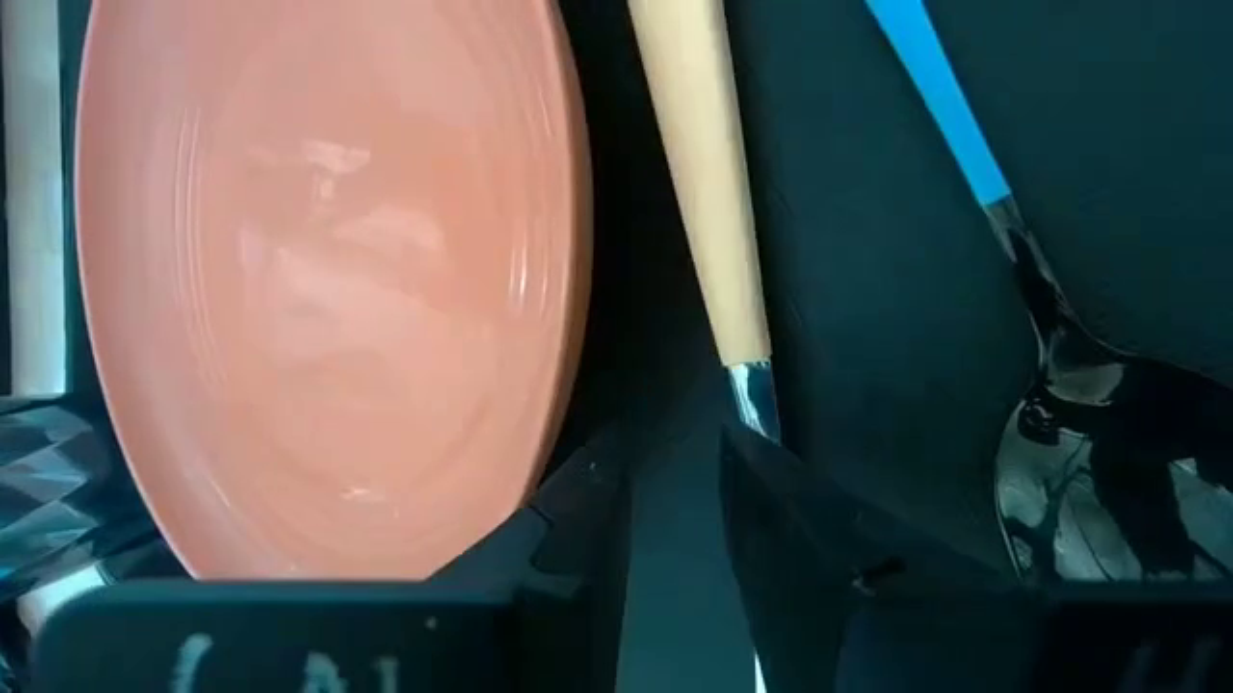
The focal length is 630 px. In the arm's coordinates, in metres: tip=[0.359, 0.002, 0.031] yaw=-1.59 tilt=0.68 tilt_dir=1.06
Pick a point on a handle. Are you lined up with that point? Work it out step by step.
Handle: pixel (713, 181)
Where the gripper would land if lowered straight down: (750, 435)
Gap right in the image ~ -0.003 m
Gap up in the image ~ 0.052 m
Image right, in the arm's axes = (cos(yaw), sin(yaw)) = (cos(-1.59), sin(-1.59)) = (-0.019, -1.000)
Image up, in the arm's axes = (-sin(yaw), cos(yaw)) = (1.000, -0.019)
Move = gap right * image right + gap up * image up = -0.003 * (-0.019, -1.000) + 0.052 * (1.000, -0.019) = (0.052, 0.002) m
Target = tip + move = (0.359, 0.002) + (0.052, 0.002) = (0.411, 0.004) m
Length of the move = sqrt(0.052**2 + 0.002**2) = 0.052 m
Lined up (within 0.02 m)? 0.052 >= 0.02, so no
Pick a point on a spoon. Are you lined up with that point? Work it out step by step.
Spoon: pixel (1114, 451)
Where the gripper would land if lowered straight down: (750, 435)
Gap right in the image ~ 0.062 m
Gap up in the image ~ 0.002 m
Image right, in the arm's axes = (cos(yaw), sin(yaw)) = (cos(-1.59), sin(-1.59)) = (-0.019, -1.000)
Image up, in the arm's axes = (-sin(yaw), cos(yaw)) = (1.000, -0.019)
Move = gap right * image right + gap up * image up = 0.062 * (-0.019, -1.000) + 0.002 * (1.000, -0.019) = (0.001, -0.062) m
Target = tip + move = (0.359, 0.002) + (0.001, -0.062) = (0.360, -0.060) m
Length of the move = sqrt(0.001**2 + (-0.062)**2) = 0.062 m
Lined up (within 0.02 m)? 0.062 >= 0.02, so no
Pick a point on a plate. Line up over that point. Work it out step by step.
Plate: pixel (336, 174)
Where the gripper would land if lowered straight down: (750, 435)
Gap right in the image ~ -0.137 m
Gap up in the image ~ 0.072 m
Image right, in the arm's axes = (cos(yaw), sin(yaw)) = (cos(-1.59), sin(-1.59)) = (-0.019, -1.000)
Image up, in the arm's axes = (-sin(yaw), cos(yaw)) = (1.000, -0.019)
Move = gap right * image right + gap up * image up = -0.137 * (-0.019, -1.000) + 0.072 * (1.000, -0.019) = (0.075, 0.136) m
Target = tip + move = (0.359, 0.002) + (0.075, 0.136) = (0.434, 0.138) m
Length of the move = sqrt(0.075**2 + 0.136**2) = 0.155 m
Already lined up (within 0.02 m)? 0.155 >= 0.02, so no
